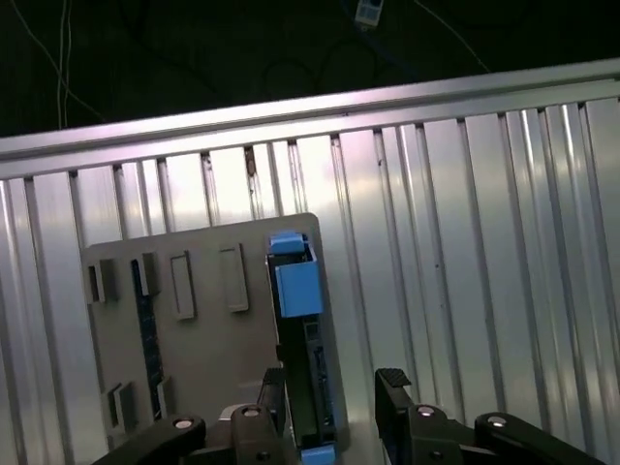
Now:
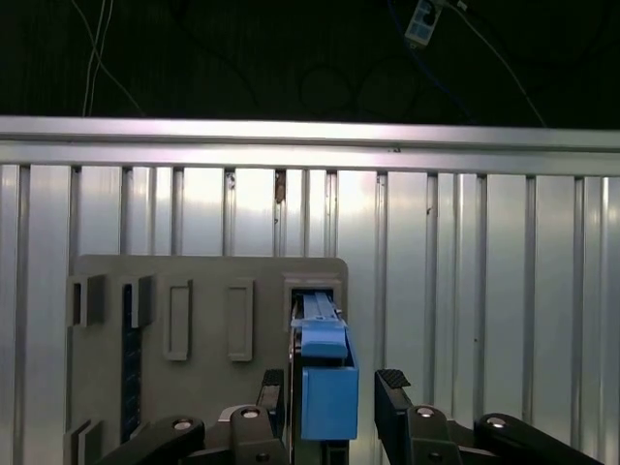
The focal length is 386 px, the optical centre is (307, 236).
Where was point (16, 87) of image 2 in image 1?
out of view
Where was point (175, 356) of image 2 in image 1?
[184, 315]
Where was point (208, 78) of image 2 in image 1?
[175, 88]
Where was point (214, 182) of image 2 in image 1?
[193, 166]
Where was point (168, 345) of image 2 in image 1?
[176, 307]
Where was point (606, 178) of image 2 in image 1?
[524, 111]
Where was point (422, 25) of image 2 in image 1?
[370, 7]
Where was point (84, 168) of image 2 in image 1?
[80, 171]
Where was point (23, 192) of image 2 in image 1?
[30, 200]
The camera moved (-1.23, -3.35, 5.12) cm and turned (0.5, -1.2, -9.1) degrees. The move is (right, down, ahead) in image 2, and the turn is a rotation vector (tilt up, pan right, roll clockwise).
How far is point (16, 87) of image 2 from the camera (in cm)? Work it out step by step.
Match in image 1: out of view, so can't triangulate
Estimated depth ≈ 114.4 cm
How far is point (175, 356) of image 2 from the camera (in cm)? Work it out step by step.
Match in image 1: (184, 315)
Lens distortion: small
Corrected for the turn = (184, 315) rotated by (-0.5, 1.2, 9.1) degrees = (182, 298)
Parallax in y = 298 − 356 = -58 px
Pixels from centre = 298 − 236 = 62 px
Depth = (focal length × move down − pixels from centre × move ahead) / parallax = (386 × (-3.35) − 62 × 5.12) / (-58) = (-1293.1 − 317.44) / (-58) = -1610.54 / (-58) = 27.8 cm
